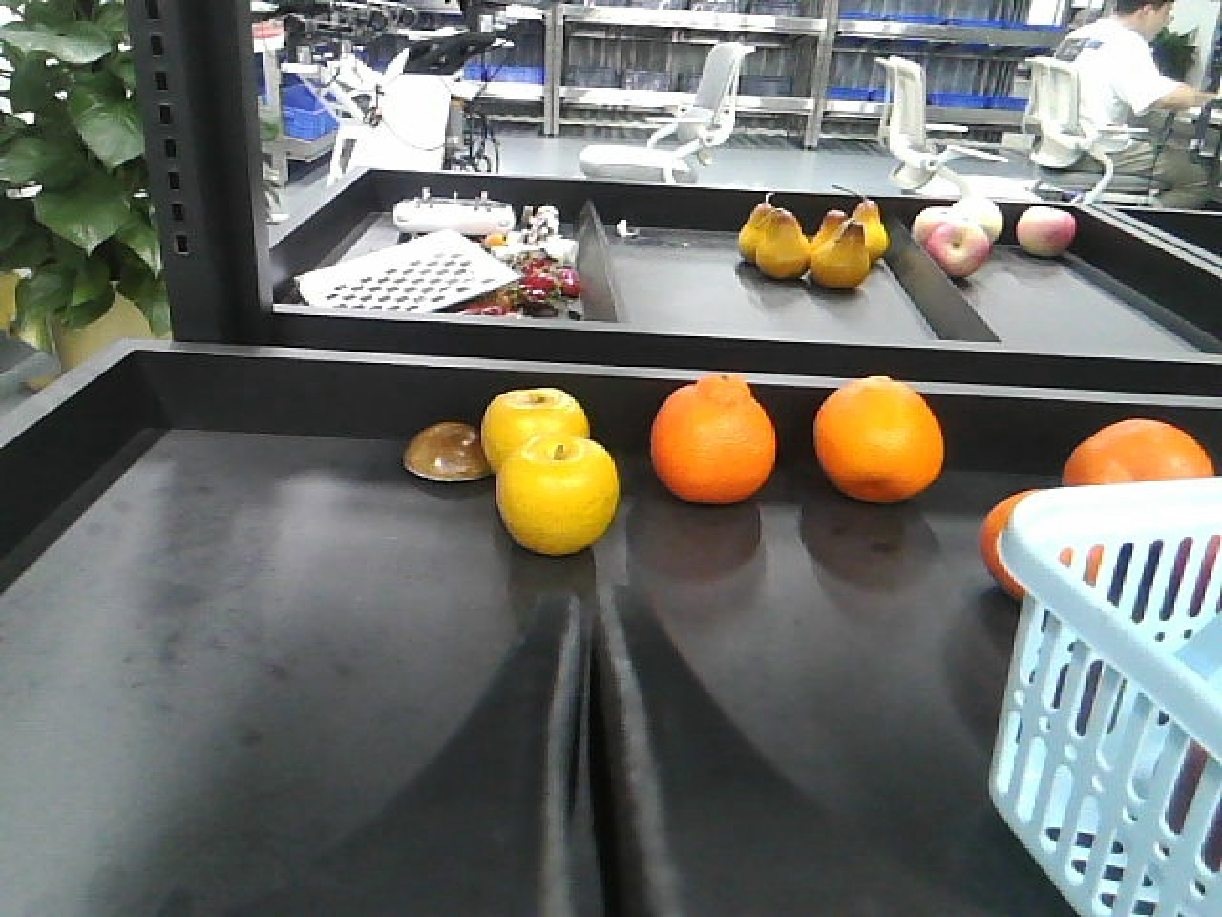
**Question:** If the apple rolls and bumps the yellow fruit at <558, 486>, does the yellow fruit at <558, 486> get pushed left or right as the camera sees it?
[1] left [2] right
**Answer:** [1] left

**Question:** If the basket at <1104, 778> were pushed sideways toward the image's nearest edge, would it go left or right?
[1] left [2] right
**Answer:** [2] right

**Question:** If someone denied that the yellow fruit at <558, 486> is nearer the camera than the apple, would they be wrong or right?
[1] right [2] wrong
**Answer:** [2] wrong

**Question:** If the apple and the yellow fruit at <558, 486> swapped places, which one would move rightward in the picture, the yellow fruit at <558, 486> or the apple?
[1] the apple [2] the yellow fruit
**Answer:** [2] the yellow fruit

**Question:** Moving your eyes upward from the bottom of the picture, which do you hit first: the yellow fruit at <558, 486> or the apple?
[1] the apple [2] the yellow fruit
**Answer:** [2] the yellow fruit

**Question:** Stretching a string straight from the camera to each, which of the apple or the yellow fruit at <558, 486> needs less string?
[1] the yellow fruit [2] the apple
**Answer:** [1] the yellow fruit

